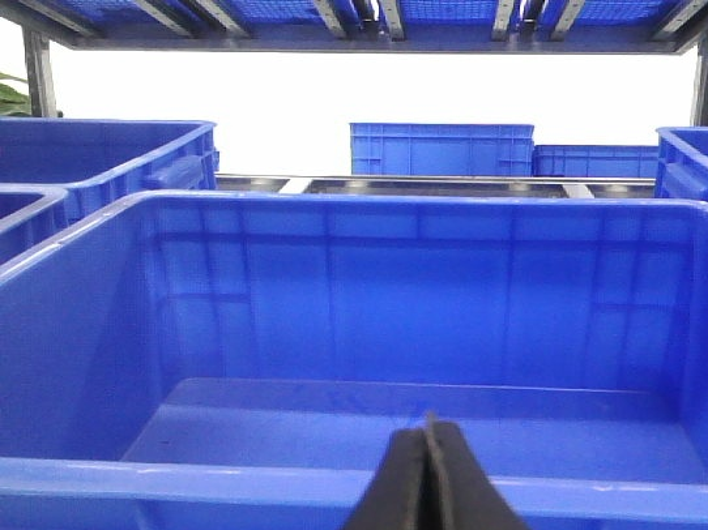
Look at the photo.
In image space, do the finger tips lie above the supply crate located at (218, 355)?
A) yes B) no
B
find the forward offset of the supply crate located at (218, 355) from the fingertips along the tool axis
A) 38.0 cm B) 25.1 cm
A
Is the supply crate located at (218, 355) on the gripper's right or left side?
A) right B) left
B
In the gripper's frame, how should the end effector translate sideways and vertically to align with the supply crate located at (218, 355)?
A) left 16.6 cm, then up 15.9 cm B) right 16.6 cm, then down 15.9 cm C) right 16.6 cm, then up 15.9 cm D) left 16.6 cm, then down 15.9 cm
D
